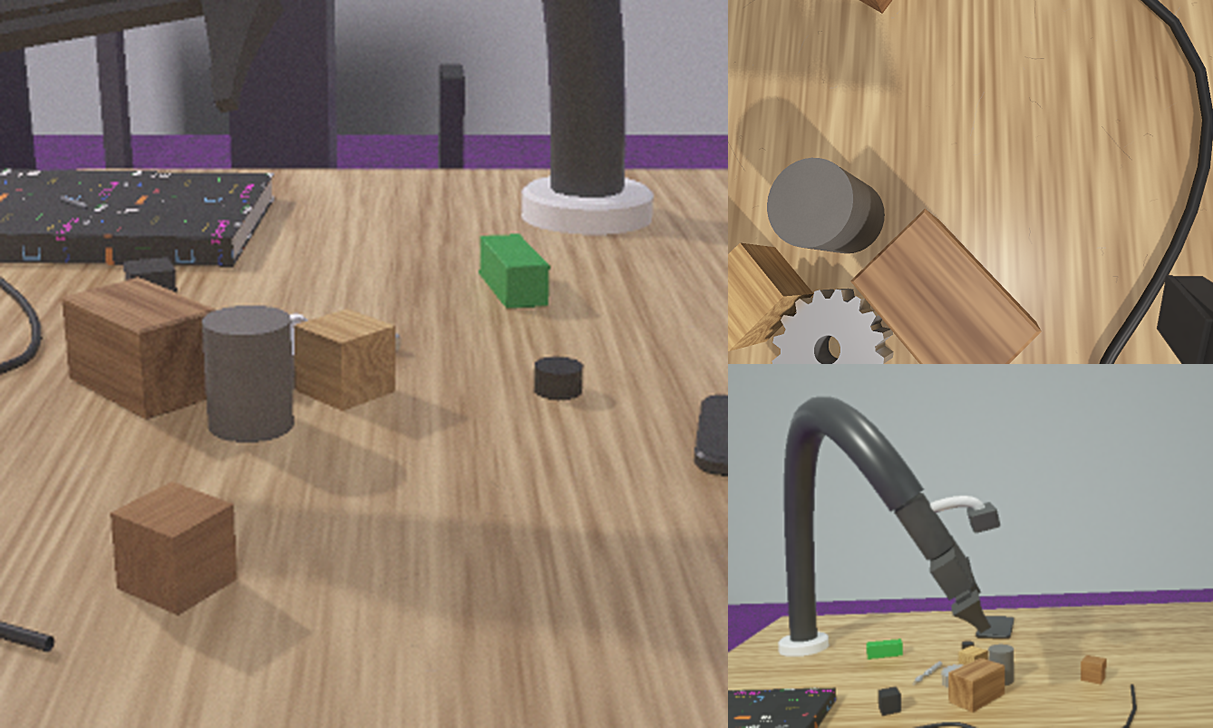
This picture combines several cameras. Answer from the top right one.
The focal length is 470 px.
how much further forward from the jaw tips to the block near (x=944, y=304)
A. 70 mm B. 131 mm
A
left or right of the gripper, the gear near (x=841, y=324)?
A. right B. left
B
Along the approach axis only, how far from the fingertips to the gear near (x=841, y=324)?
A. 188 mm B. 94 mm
B
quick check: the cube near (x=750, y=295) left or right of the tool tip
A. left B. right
A
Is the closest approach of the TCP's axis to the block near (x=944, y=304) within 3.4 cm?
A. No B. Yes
A
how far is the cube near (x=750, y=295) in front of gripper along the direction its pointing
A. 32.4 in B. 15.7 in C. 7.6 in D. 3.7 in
D
